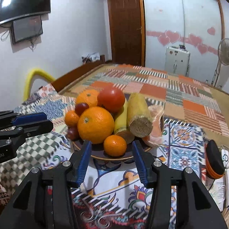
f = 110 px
Which sits closer to the camera, the patchwork bed cover at pixel (176, 88) or the small tangerine at pixel (115, 145), in this frame? Reply in plain English. Answer: I'd say the small tangerine.
What's the camera's distance to the patterned cloth at pixel (114, 185)? Roughly is fine. Reply in plain English. Answer: I'd say 6 in.
I'd like to know which is nearer the camera: the thicker cut banana at pixel (138, 116) or the wooden door at pixel (126, 31). Reply in plain English. Answer: The nearer one is the thicker cut banana.
3 in wide hole, the small tangerine at pixel (115, 145) pass or not Answer: yes
